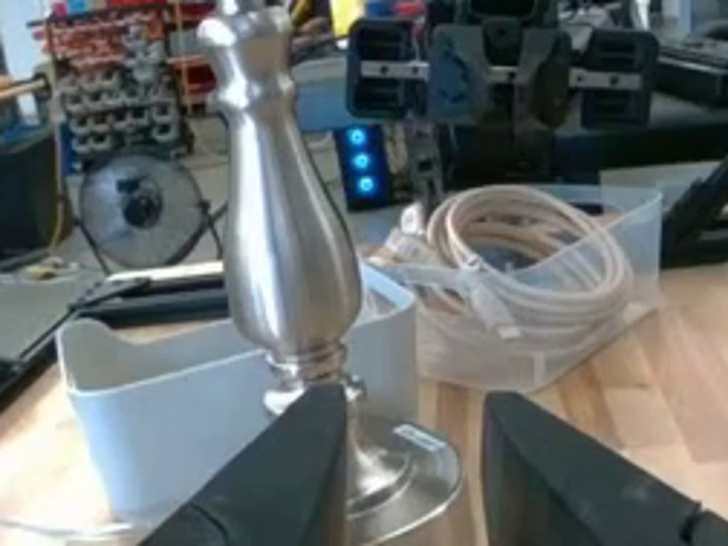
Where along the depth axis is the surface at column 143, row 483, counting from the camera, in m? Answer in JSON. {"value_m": 0.450}
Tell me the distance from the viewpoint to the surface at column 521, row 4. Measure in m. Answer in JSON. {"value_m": 0.583}
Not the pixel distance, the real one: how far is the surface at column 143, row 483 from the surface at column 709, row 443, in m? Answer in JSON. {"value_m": 0.285}
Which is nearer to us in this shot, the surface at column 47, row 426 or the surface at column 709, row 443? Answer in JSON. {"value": "surface at column 709, row 443"}
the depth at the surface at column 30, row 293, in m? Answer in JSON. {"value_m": 4.331}
